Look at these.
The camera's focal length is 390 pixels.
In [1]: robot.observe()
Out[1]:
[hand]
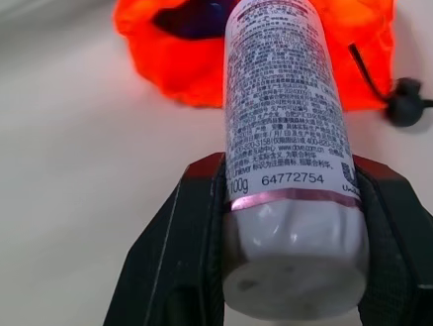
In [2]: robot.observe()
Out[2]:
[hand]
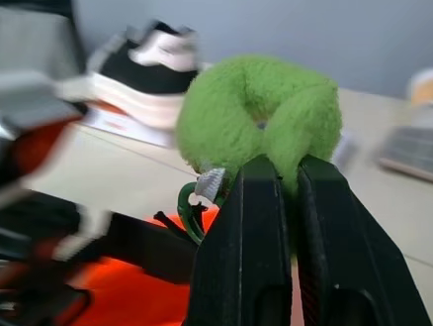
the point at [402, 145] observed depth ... 44.2 centimetres.
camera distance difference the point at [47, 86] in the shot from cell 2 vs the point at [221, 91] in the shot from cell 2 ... 6.2 centimetres.
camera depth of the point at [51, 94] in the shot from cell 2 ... 16.7 centimetres.
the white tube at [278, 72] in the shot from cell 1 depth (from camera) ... 9.3 centimetres.
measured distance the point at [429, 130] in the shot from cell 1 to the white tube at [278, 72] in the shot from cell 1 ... 9.1 centimetres.
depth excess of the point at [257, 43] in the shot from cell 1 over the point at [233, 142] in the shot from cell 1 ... 2.0 centimetres.
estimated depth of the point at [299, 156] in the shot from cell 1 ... 7.4 centimetres.
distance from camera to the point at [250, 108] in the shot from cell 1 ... 8.8 centimetres.
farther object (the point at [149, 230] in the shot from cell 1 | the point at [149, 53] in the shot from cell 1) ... The point at [149, 53] in the shot from cell 1.
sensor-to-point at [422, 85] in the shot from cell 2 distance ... 53.1 centimetres.
